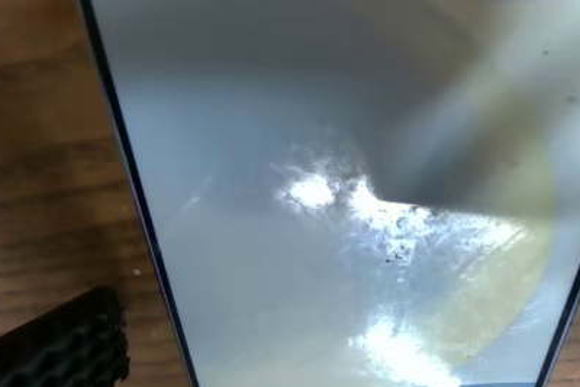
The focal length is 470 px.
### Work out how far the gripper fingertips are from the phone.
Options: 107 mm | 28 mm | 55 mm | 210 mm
55 mm

